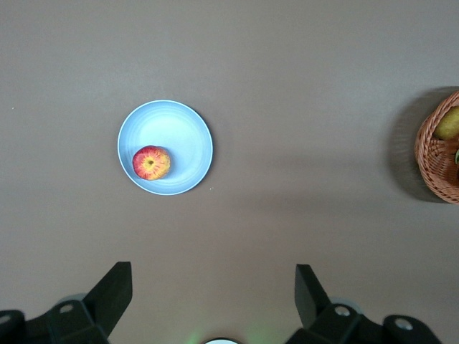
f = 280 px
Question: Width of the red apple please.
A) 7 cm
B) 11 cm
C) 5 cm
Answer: A

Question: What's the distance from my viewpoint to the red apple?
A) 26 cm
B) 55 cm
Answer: B

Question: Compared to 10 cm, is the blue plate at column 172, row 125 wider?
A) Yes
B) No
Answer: A

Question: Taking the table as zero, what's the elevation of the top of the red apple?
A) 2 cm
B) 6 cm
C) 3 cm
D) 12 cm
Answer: B

